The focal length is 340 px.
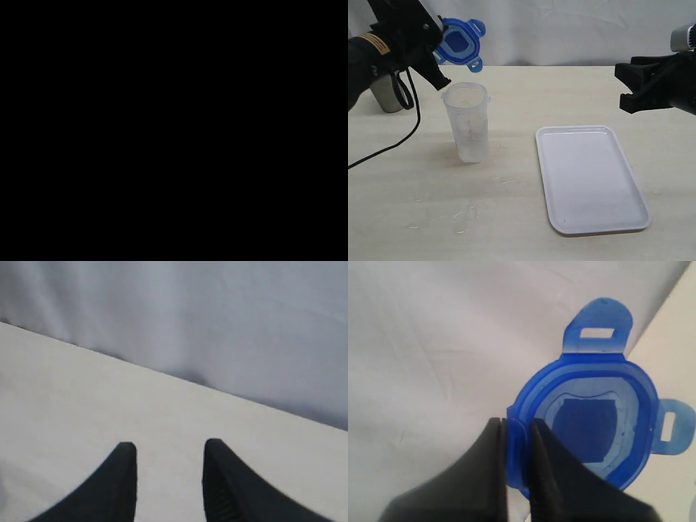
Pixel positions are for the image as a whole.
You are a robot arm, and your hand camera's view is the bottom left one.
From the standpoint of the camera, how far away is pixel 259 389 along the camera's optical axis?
612 mm

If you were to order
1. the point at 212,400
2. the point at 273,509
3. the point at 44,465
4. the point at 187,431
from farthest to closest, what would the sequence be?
the point at 212,400, the point at 187,431, the point at 44,465, the point at 273,509

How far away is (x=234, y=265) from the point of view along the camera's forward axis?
1.656ft

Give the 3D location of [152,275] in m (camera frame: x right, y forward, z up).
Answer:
(-0.036, 0.566, 0.195)

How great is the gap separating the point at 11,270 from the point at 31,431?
0.374m

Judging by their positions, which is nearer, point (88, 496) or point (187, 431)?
point (88, 496)

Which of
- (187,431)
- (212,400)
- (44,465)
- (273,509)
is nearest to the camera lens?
(273,509)

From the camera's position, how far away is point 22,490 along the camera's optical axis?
432 millimetres

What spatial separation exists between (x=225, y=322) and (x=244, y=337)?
0.132 ft

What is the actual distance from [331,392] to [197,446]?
0.236m

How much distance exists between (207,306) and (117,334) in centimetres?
20.4

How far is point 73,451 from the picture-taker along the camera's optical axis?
1.611ft

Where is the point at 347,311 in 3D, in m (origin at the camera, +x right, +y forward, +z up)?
(0.238, 0.481, 0.110)

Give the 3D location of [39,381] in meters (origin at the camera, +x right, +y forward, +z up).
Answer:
(-0.253, 0.623, 0.019)

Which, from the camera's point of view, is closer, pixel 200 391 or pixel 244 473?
pixel 244 473

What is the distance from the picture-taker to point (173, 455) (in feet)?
1.633

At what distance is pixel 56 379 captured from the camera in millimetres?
632

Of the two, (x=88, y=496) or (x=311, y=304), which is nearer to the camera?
(x=88, y=496)

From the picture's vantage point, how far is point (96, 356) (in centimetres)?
71.1

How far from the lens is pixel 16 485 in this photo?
436 mm

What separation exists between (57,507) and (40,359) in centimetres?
66.8

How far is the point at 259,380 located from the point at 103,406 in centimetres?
27.5

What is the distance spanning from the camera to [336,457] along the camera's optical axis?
51.6 centimetres
